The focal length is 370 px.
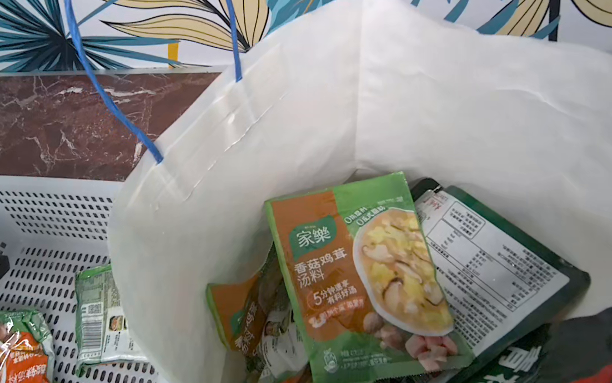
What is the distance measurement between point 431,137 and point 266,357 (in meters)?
0.23

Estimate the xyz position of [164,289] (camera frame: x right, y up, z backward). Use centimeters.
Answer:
(-9.4, -6.0, -23.1)

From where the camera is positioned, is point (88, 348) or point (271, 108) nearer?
point (271, 108)

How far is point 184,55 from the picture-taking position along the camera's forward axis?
2.114 feet

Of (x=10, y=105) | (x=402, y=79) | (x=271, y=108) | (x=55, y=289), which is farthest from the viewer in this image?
(x=10, y=105)

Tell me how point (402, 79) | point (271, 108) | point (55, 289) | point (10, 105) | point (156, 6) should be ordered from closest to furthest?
point (271, 108), point (402, 79), point (55, 289), point (156, 6), point (10, 105)

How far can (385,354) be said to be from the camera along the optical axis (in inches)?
11.40

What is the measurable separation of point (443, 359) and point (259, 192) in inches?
7.01

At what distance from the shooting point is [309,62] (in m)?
0.27

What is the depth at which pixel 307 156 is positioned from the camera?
13.57 inches

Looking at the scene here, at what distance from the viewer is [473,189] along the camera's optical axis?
1.186 ft

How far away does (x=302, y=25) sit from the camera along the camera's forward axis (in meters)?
0.25

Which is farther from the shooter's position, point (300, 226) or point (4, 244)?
point (4, 244)

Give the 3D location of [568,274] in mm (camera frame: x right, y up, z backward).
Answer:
(172, -53, -294)

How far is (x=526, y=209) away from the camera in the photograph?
1.092 feet

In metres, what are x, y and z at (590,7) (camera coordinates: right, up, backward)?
(0.357, 0.222, -0.573)

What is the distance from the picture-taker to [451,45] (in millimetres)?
269

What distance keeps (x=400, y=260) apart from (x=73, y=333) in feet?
1.27

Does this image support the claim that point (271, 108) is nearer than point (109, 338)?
Yes

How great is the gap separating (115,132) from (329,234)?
432 mm

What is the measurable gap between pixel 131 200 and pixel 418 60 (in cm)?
21.8

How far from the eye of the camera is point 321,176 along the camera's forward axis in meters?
0.39

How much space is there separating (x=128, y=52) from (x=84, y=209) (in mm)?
346
